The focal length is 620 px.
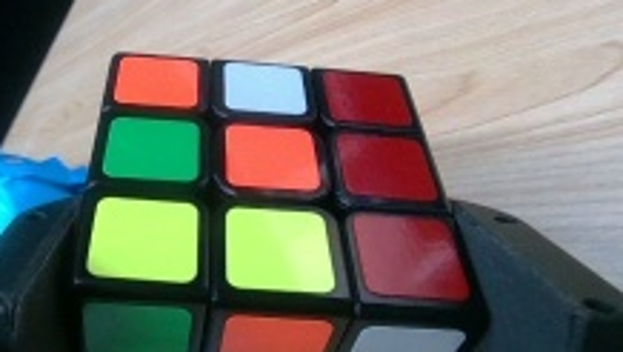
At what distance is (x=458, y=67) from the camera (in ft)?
0.676

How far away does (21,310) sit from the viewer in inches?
2.30

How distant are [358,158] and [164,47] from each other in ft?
1.032

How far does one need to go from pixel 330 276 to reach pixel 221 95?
3.8 centimetres

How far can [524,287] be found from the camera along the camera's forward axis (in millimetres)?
76

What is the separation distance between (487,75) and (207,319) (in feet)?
0.478

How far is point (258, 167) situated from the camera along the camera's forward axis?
0.296 feet

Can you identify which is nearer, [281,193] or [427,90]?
[281,193]

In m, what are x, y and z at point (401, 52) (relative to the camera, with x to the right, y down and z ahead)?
(0.030, -0.042, 0.228)

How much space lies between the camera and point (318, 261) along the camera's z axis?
0.261 feet

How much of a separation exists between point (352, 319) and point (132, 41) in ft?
1.306

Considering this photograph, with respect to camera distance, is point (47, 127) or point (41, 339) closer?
point (41, 339)

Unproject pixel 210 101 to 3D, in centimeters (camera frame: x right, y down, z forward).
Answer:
(-1.6, -1.2, 10.0)

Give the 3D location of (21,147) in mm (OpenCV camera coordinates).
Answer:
(-249, -26, 504)

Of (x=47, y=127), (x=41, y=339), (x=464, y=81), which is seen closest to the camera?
(x=41, y=339)

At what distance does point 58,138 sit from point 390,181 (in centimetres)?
40.5

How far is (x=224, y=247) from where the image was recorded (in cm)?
7.8

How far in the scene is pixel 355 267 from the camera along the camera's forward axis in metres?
0.080

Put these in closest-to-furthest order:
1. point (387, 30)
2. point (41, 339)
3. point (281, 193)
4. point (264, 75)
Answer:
point (41, 339), point (281, 193), point (264, 75), point (387, 30)

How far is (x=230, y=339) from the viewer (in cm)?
7.6

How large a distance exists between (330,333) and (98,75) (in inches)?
16.47

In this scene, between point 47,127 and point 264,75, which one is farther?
point 47,127

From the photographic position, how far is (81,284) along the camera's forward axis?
6.9cm
